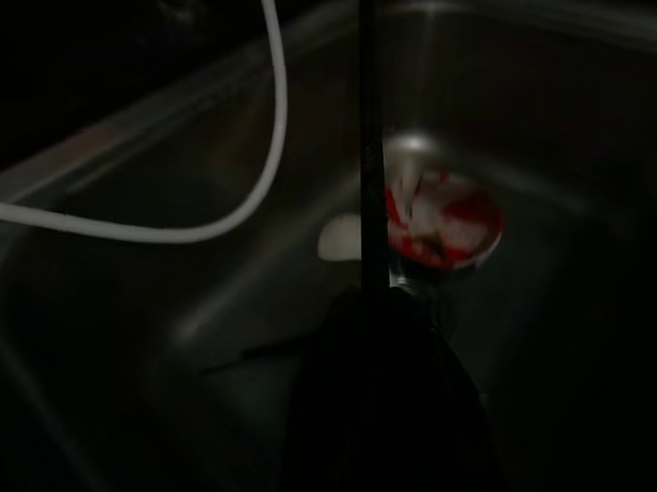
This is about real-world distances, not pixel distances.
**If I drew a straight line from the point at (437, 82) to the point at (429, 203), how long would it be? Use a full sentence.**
The segment joining the point at (437, 82) and the point at (429, 203) has a length of 0.14 m.

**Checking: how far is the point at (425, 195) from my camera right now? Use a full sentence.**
The distance between the lens and the point at (425, 195) is 0.44 m.

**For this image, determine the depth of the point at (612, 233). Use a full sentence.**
In camera coordinates, the point at (612, 233) has a depth of 0.42 m.

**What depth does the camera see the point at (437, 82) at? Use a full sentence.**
The point at (437, 82) is at a depth of 0.46 m.

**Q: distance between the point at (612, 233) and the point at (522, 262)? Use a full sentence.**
The actual distance between the point at (612, 233) and the point at (522, 262) is close to 0.10 m.

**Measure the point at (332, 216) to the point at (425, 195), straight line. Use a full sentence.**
The segment joining the point at (332, 216) and the point at (425, 195) has a length of 0.10 m.

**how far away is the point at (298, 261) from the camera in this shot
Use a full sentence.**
The z-distance from the camera to the point at (298, 261) is 0.42 m.

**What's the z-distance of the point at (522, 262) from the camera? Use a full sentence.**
Looking through the camera, the point at (522, 262) is about 0.41 m away.

